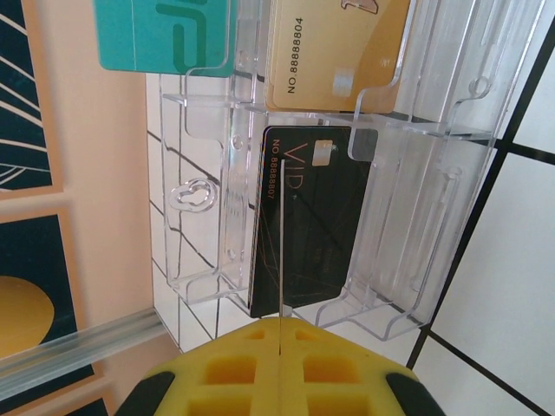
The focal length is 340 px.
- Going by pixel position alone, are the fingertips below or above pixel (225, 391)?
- The fingertips appear above pixel (225, 391) in the image.
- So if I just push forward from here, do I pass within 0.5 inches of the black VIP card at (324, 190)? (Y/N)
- N.
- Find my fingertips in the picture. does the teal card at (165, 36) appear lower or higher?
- In the picture, the teal card at (165, 36) appears higher than the fingertips.
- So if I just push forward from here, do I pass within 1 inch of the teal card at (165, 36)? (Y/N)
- N.
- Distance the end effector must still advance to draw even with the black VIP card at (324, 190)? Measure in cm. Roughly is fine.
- Measured along the approach axis, the fingertips are short of the black VIP card at (324, 190) by 6 centimetres.
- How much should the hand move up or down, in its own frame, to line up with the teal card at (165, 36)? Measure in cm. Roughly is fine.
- In the gripper's own frame, the vertical correction needed to align with the teal card at (165, 36) is 7 centimetres up.
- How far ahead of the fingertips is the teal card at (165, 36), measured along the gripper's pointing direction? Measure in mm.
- The teal card at (165, 36) lies ahead of the gripper tips, along the gripper axis, by 85 millimetres.
